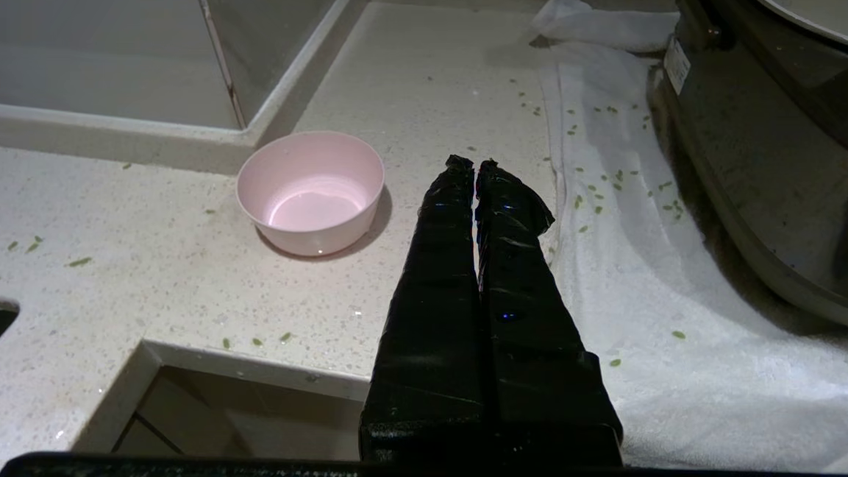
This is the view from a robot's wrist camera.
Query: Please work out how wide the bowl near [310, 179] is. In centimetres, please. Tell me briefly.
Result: Somewhere near 11.5 cm.
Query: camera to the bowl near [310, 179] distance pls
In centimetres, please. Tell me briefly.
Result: About 43.9 cm from the camera.
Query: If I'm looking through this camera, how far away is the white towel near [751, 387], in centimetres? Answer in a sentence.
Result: That's 31.8 cm.
